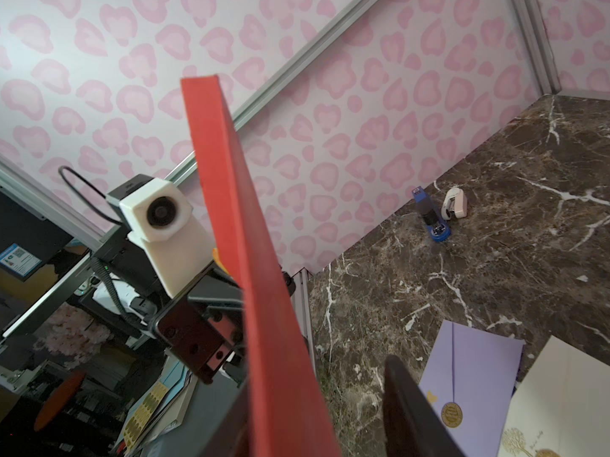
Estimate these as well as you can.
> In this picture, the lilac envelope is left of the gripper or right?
Right.
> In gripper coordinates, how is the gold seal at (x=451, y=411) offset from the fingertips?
15.5 cm right / 28.0 cm down / 15.1 cm forward.
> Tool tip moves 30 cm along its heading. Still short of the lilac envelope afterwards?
Nope.
